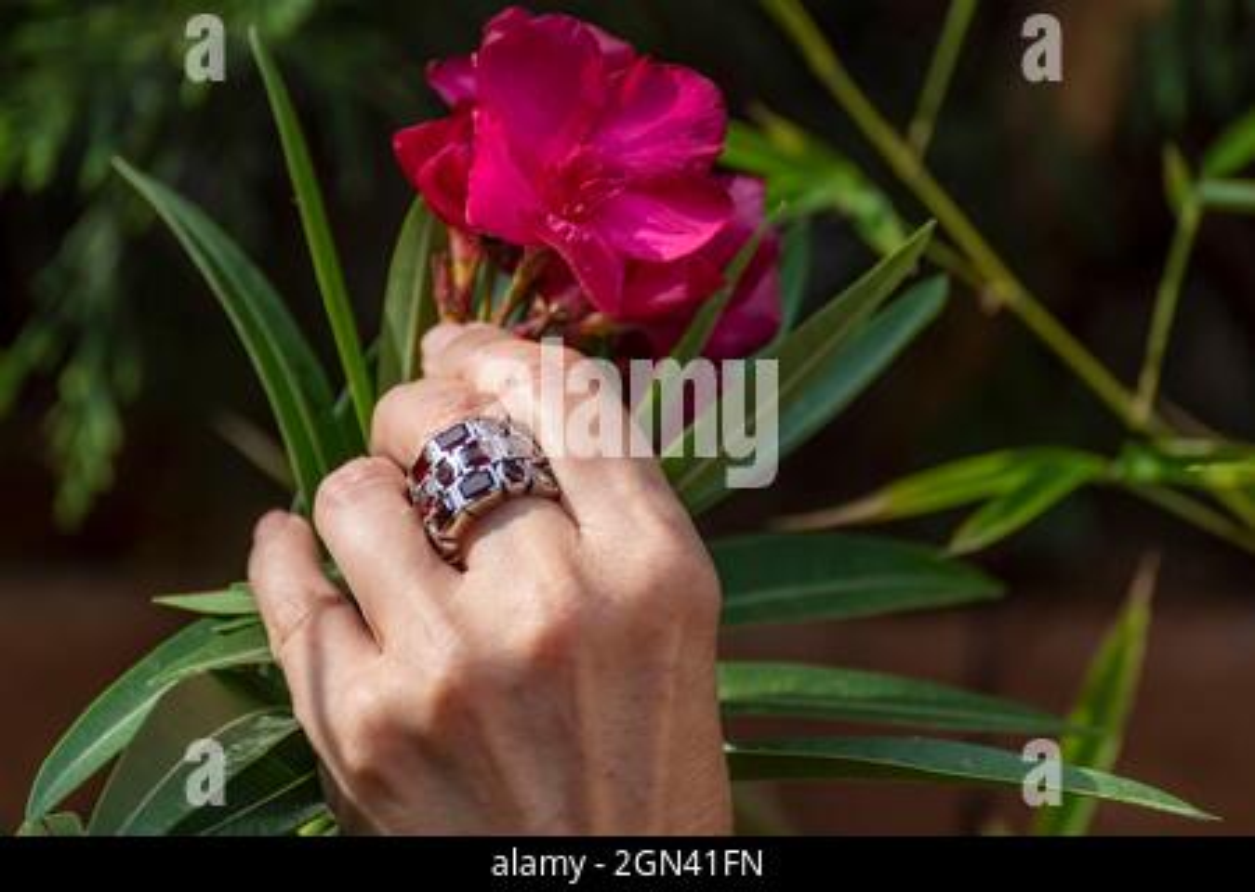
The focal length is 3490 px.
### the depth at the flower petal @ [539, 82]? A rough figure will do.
63 cm

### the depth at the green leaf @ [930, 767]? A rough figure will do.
65 cm

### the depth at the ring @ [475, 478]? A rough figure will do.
58 cm

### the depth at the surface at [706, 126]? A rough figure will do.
64 cm

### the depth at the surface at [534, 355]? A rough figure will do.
61 cm

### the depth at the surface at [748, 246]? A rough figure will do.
67 cm

